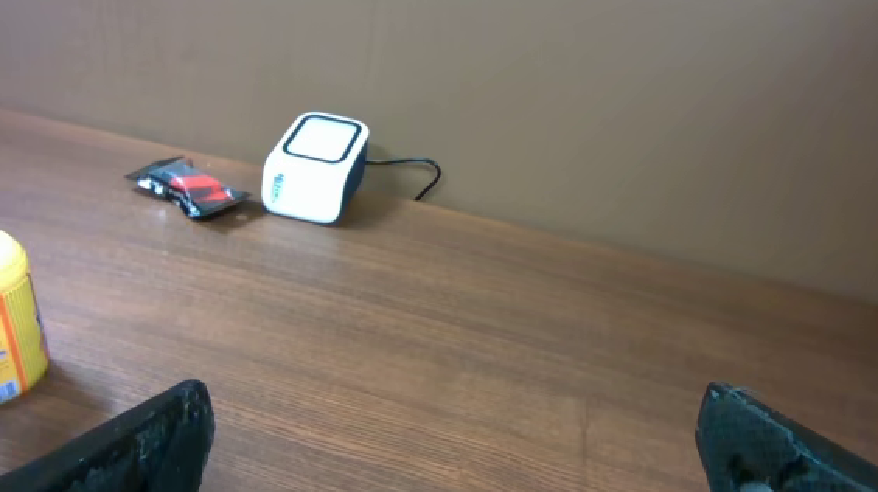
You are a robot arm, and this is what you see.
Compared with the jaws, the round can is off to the left.
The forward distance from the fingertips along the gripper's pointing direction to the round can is 14.8 centimeters.
